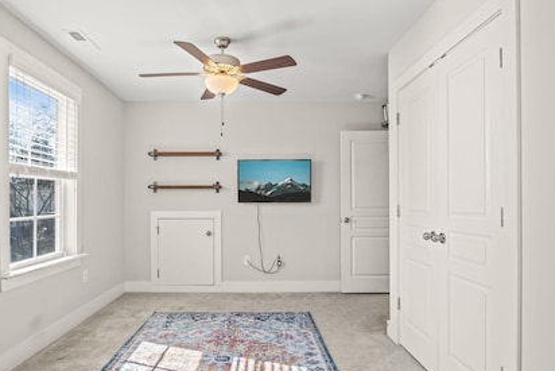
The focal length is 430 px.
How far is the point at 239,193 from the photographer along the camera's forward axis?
18.3 ft

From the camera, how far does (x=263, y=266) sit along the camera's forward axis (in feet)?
18.4

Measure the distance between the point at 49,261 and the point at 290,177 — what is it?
10.1 ft

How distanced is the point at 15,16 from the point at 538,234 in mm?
3425

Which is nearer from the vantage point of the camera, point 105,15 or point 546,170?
point 546,170

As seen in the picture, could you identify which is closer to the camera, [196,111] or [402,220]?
[402,220]

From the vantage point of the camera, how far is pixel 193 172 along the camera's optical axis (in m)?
5.59

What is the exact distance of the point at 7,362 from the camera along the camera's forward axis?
2751 millimetres

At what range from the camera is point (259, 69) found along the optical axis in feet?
10.5

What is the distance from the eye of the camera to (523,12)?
6.75ft

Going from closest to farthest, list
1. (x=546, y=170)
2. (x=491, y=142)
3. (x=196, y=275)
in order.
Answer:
(x=546, y=170)
(x=491, y=142)
(x=196, y=275)

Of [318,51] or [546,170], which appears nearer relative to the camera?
[546,170]

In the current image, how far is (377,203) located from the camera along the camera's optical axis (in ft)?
18.5

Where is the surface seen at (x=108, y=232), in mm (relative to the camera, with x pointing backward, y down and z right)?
(-4893, 552, -1979)

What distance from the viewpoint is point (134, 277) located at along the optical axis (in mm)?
5458

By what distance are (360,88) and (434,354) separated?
317cm

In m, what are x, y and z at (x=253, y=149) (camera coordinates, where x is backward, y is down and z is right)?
(-5.66, -0.47, -0.32)

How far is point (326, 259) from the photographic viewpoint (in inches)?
224

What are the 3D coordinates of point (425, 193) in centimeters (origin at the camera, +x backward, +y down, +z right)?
(-315, 6, 103)

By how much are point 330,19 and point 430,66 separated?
78 cm

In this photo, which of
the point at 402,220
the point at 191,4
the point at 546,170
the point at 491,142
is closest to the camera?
the point at 546,170

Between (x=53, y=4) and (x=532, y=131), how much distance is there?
2.88 meters

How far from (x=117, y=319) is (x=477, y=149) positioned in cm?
351
